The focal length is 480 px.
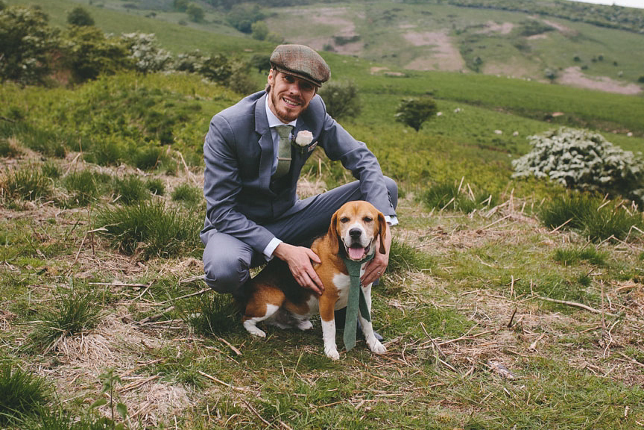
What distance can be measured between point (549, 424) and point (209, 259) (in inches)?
99.1

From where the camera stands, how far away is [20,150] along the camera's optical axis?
8341mm

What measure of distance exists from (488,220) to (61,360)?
234 inches

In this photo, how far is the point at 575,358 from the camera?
149 inches

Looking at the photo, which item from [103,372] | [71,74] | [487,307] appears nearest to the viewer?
[103,372]

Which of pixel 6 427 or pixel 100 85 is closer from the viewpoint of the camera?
pixel 6 427

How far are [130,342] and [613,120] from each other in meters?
90.6

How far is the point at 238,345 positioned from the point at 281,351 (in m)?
0.32

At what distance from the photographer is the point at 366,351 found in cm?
374

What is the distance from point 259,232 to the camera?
12.1 feet

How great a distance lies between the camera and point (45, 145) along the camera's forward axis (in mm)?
8780

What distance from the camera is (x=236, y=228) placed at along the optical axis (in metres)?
3.71

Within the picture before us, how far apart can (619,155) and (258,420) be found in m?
19.7

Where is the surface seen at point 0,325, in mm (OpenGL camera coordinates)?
(-2357, -811, -3505)

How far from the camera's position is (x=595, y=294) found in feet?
16.0

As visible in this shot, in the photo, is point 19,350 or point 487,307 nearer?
point 19,350

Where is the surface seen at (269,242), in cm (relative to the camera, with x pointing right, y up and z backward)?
(-40, -21, -366)

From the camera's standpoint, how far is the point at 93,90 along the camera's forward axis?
14.7 metres

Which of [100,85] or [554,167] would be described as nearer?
[100,85]

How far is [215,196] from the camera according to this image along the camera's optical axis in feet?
12.3

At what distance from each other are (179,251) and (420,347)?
2.75 metres

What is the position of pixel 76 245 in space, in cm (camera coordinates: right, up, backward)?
(-259, -33, -506)

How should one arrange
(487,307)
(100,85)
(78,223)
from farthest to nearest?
1. (100,85)
2. (78,223)
3. (487,307)
